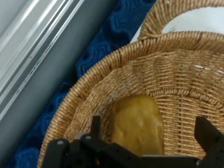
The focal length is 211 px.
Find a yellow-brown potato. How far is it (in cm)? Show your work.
Position in the image: (138, 124)
Endpoints: (111, 125), (163, 125)
Span in pixels = 163 - 111 = 52 px
Actual span ≈ 5.0 cm
Distance from the camera = focal length · actual span / span in pixels = 211 · 5.0 / 52 = 20.3 cm
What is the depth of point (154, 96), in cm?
25.3
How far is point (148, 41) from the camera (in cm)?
19.8
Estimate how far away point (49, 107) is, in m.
0.523
